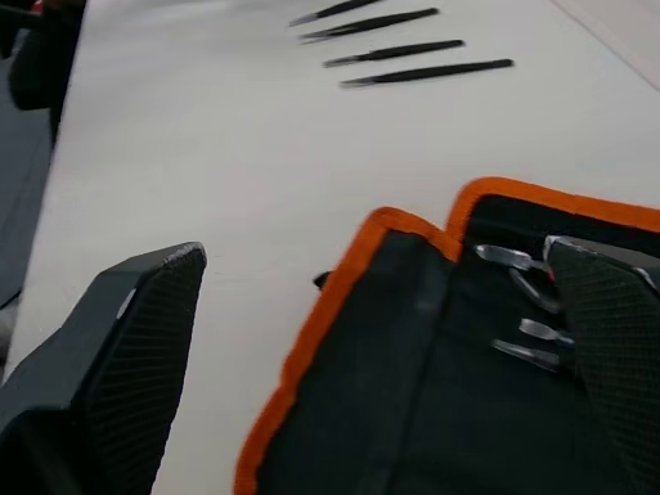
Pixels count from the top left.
The distance from the camera to point 102,365 is 61mm.
The direct distance between point 107,71 and point 161,23 works out to 80mm.
Point 107,71 sits 382mm from the camera.
From the lens, point 288,14 is about 421mm away.
The direct distance between point 288,14 and point 102,365 works out to 418mm.
The depth of point 185,44 is 400mm.
Relative to the camera, point 492,342 sits at a depth of 213mm.
